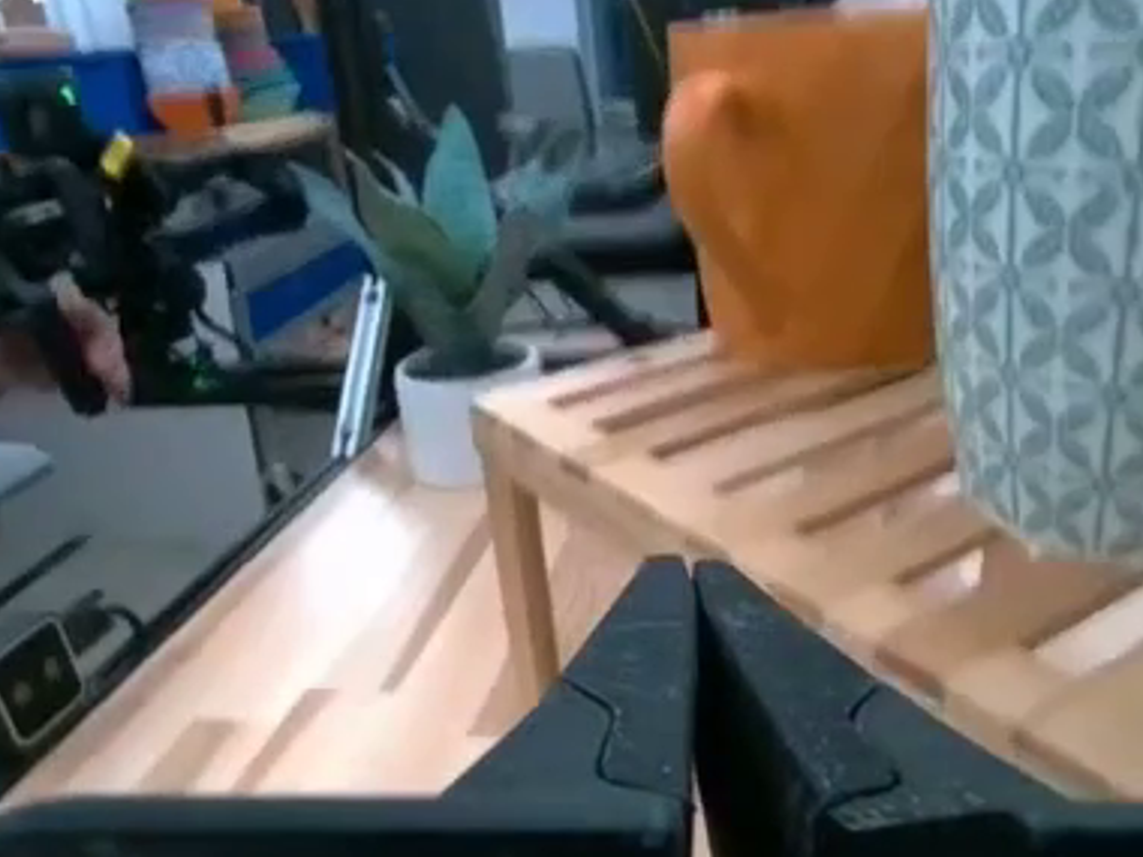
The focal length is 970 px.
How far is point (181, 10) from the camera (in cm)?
287.1
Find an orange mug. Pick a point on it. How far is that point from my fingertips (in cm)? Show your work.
Where the fingertips would meet: pixel (699, 601), depth ≈ 10.9 cm
Orange mug: pixel (798, 103), depth ≈ 25.9 cm
Forward = object depth − fingertip depth = 25.9 − 10.9 = 15.0 cm
Right of the fingertips ≈ 4.1 cm
Down from the fingertips ≈ -10.7 cm
Total distance = √(forward² + right² + down²) = √(15.0² + 4.1² + (-10.7)²) = 18.9 cm
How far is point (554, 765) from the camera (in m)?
0.062
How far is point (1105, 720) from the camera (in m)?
0.143
